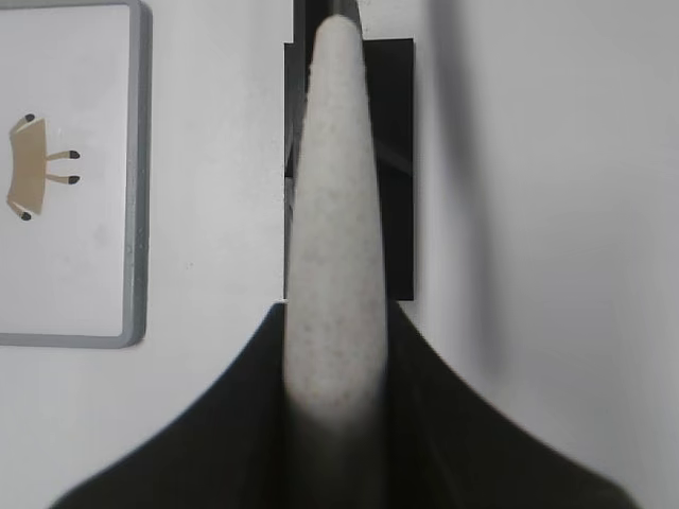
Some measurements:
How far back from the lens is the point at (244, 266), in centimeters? 31.9 cm.
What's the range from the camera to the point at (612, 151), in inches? 11.7 in.
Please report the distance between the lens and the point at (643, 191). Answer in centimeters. 29.7 cm.
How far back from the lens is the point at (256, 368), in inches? 3.5 in.
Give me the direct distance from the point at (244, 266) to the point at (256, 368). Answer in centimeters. 23.6 cm.
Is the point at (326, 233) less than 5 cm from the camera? No.
